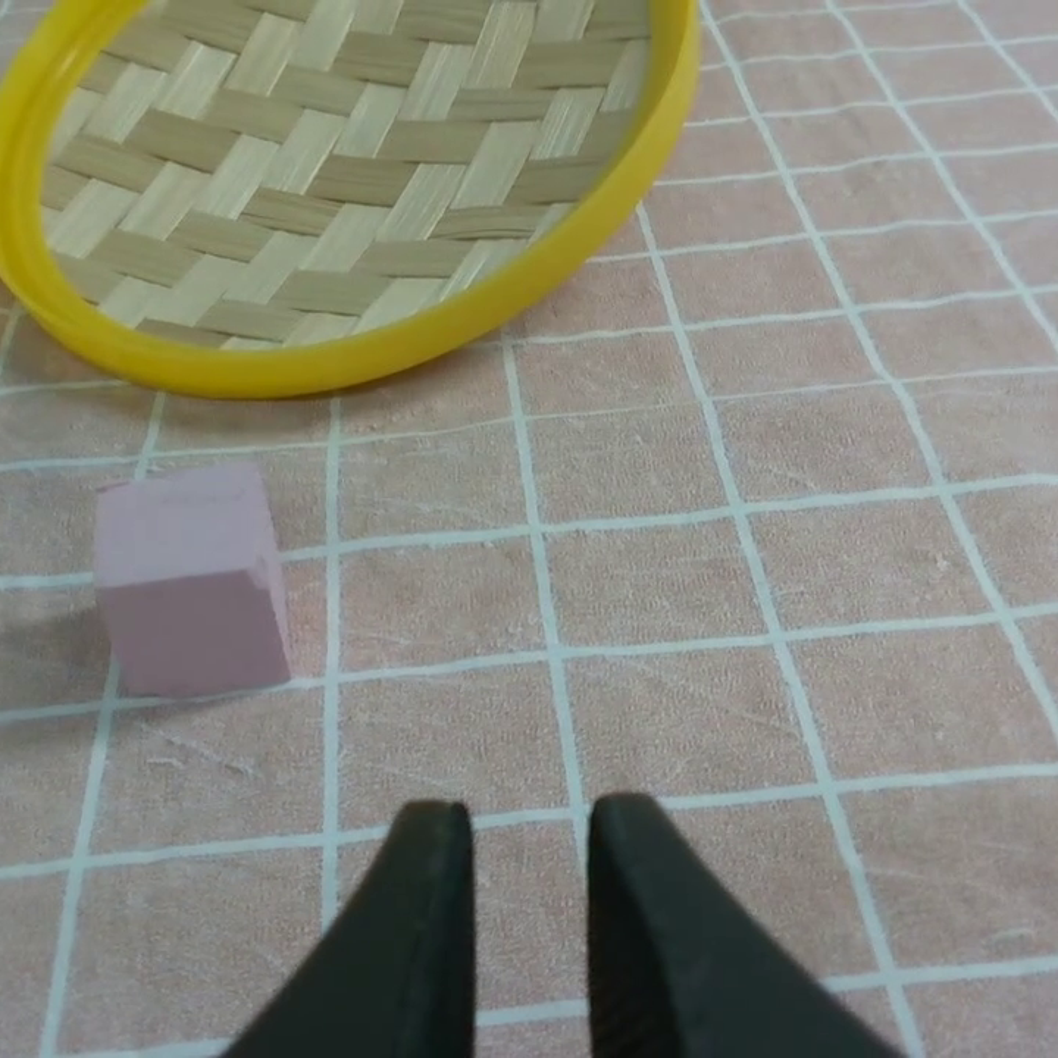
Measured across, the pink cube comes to 4 cm.
